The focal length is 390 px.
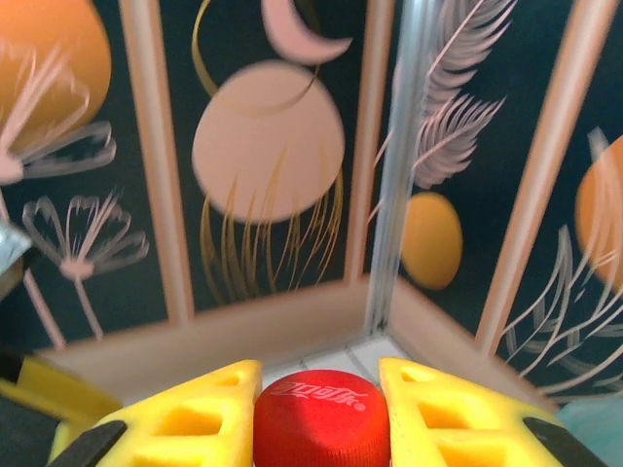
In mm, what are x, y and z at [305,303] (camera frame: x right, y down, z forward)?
(-12, 134, 786)

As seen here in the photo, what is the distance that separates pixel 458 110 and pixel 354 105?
167mm

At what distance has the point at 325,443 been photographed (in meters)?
0.070

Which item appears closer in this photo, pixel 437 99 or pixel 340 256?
pixel 437 99

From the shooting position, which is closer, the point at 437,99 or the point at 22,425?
the point at 22,425

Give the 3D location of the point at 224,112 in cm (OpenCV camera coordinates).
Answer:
(-12.7, -18.3, 56.1)

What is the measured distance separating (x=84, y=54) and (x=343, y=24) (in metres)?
0.359

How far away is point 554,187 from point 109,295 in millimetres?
655

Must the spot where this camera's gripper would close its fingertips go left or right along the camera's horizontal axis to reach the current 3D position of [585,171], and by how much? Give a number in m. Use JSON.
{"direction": "right", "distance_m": 0.321}

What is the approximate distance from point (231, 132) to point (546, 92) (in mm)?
427

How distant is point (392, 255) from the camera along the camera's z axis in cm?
80.3

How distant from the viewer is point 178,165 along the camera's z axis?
1.852 ft

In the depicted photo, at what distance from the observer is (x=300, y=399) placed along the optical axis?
0.262 feet

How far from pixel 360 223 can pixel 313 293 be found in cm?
17.1

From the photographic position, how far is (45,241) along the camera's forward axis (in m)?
0.527

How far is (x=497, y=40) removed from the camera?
520mm

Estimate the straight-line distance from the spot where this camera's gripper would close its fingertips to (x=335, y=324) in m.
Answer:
0.769

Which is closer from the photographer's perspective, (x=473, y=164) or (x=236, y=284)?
(x=473, y=164)

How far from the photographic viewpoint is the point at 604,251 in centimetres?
44.3

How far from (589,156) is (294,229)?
44.7 centimetres

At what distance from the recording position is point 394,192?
2.432 feet

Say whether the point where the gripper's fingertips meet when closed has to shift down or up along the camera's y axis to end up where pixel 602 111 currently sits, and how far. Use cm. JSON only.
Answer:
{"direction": "up", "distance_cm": 17.5}

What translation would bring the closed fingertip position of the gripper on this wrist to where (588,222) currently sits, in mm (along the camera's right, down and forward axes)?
(329, -53, 361)

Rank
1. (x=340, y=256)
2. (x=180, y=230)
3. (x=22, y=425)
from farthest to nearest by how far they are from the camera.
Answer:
(x=340, y=256)
(x=180, y=230)
(x=22, y=425)

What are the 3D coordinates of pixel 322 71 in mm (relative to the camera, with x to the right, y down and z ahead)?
(18, -259, 598)

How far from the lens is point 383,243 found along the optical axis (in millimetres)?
795

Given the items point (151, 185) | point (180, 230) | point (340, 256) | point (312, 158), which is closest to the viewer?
point (151, 185)
